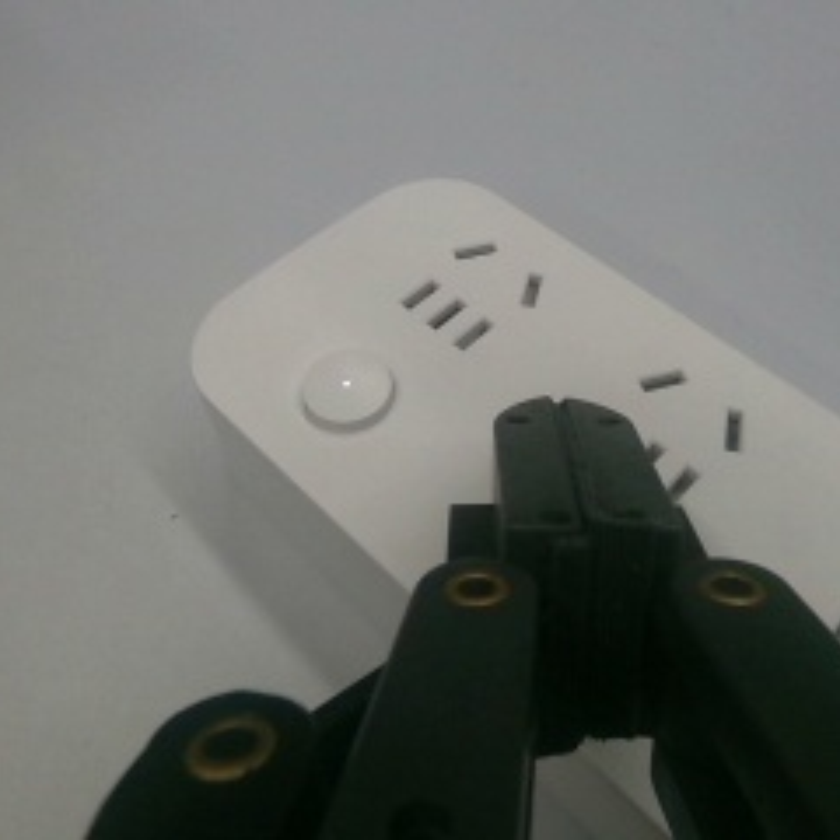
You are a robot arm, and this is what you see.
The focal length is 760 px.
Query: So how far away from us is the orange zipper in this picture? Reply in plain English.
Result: I can't find the orange zipper in this picture.
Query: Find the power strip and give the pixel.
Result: [782, 474]
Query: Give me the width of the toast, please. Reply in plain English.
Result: No toast in view, so I can't say.
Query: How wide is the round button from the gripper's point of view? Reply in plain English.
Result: Somewhere near 1.5 cm.
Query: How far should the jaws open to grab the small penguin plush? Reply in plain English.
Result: I can't find the small penguin plush in this picture.
